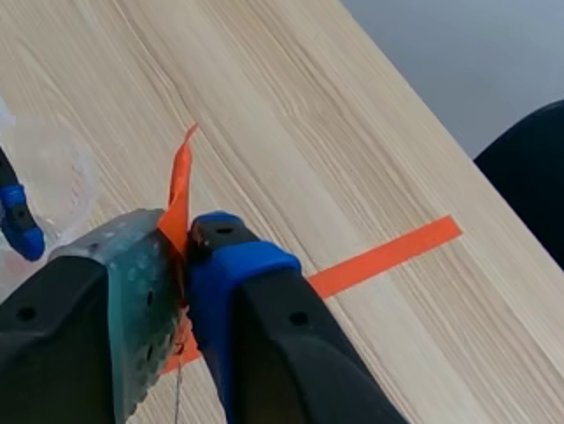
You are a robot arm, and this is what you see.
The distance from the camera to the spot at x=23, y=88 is 20.7 in.
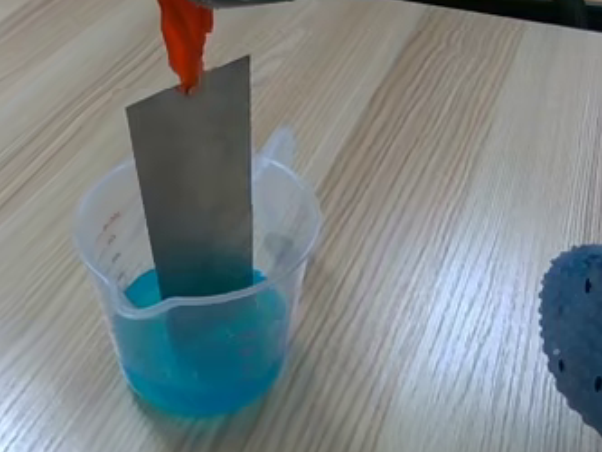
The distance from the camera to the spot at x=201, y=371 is 10.7 in.
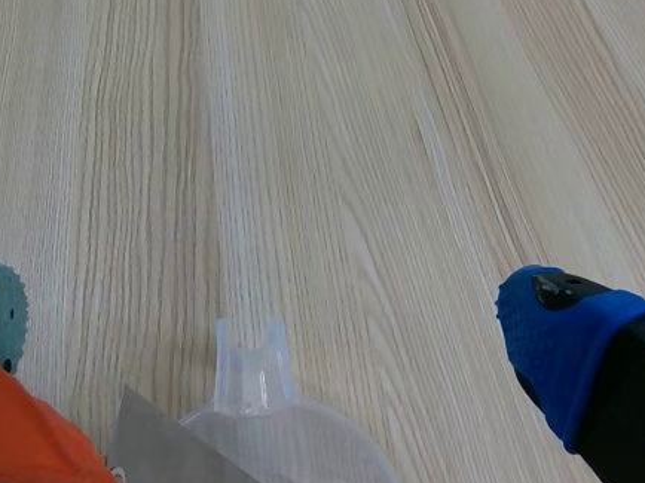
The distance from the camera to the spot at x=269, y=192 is 14.1 in.
